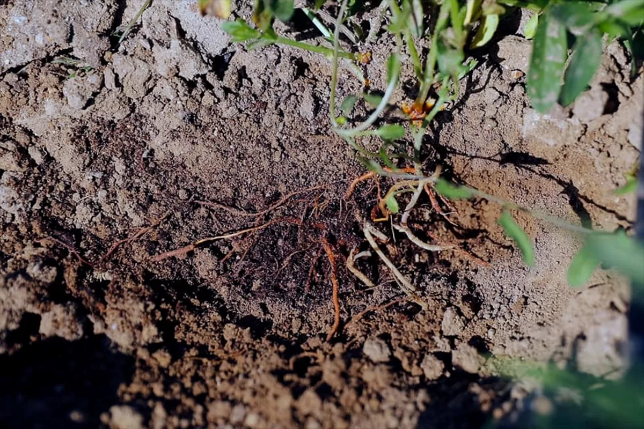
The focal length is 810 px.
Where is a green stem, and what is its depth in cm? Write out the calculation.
Pixel: (432, 55)
Opposite edges: (419, 104), (447, 1)
Size in pixels = sqrt((447 - 419)^2 + (104 - 1)^2) = 107 px
Real size: about 3.7 cm
Distance = focal length * real size / size in pixels = 810 * 3.7 / 107 = 28.0 cm
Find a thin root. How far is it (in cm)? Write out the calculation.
Pixel: (221, 238)
Opposite edges: (152, 258), (297, 219)
Size in pixels = sqrt((297 - 152)^2 + (258 - 219)^2) = 150 px
Real size: about 5.7 cm
Distance = focal length * real size / size in pixels = 810 * 5.7 / 150 = 30.8 cm
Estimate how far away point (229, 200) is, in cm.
32.0
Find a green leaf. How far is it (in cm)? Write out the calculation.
Pixel: (547, 64)
Opposite edges: (540, 112), (551, 17)
Size in pixels = sqrt((551 - 540)^2 + (112 - 17)^2) = 96 px
Real size: about 3.2 cm
Distance = focal length * real size / size in pixels = 810 * 3.2 / 96 = 27.0 cm
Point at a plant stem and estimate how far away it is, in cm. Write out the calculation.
Pixel: (314, 48)
Opposite edges: (275, 39), (355, 57)
Size in pixels = sqrt((355 - 275)^2 + (57 - 39)^2) = 82 px
Real size: about 3.0 cm
Distance = focal length * real size / size in pixels = 810 * 3.0 / 82 = 29.6 cm
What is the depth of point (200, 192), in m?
0.319
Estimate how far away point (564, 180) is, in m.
0.311
